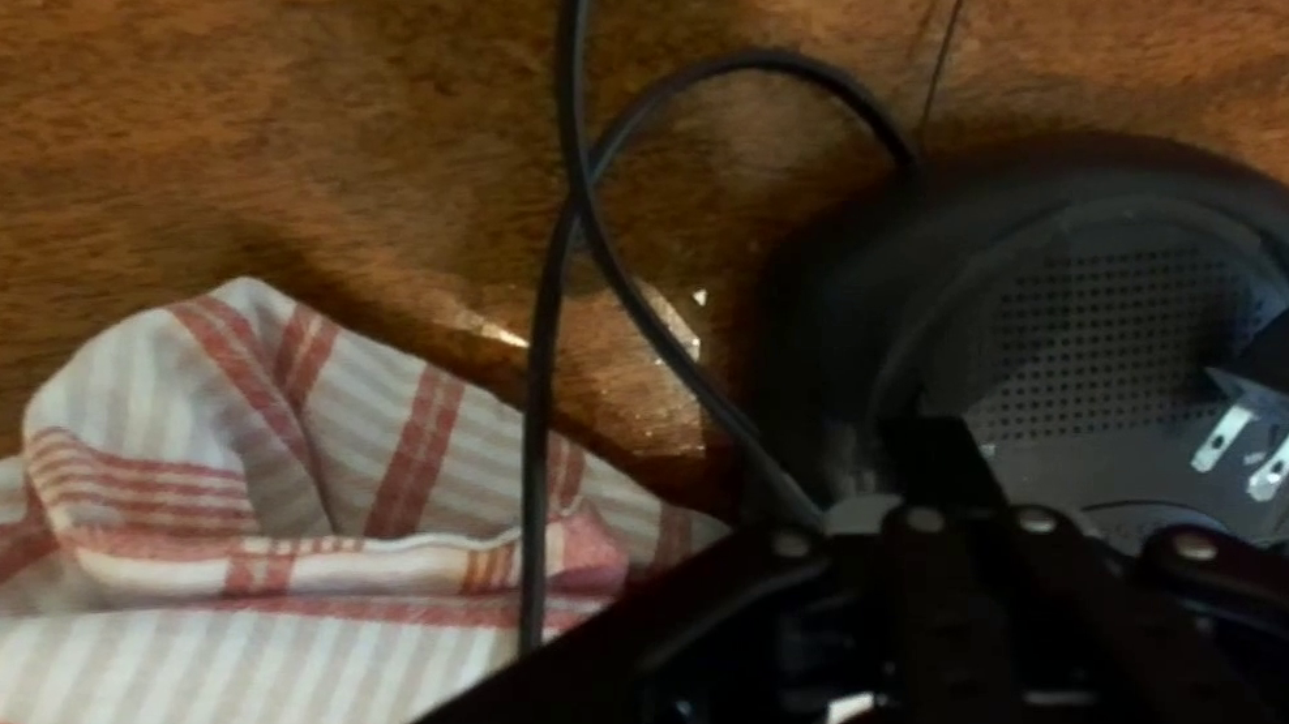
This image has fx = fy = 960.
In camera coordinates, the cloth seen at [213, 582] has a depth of 14 cm.
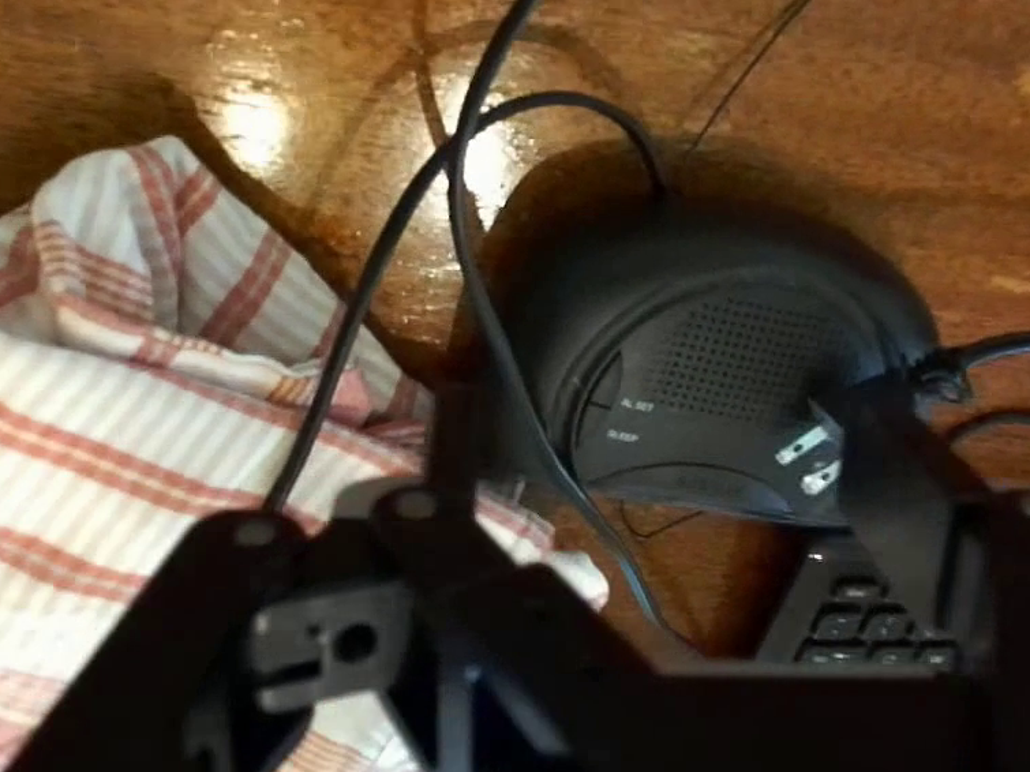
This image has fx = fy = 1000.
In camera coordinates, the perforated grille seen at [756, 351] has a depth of 27 cm.
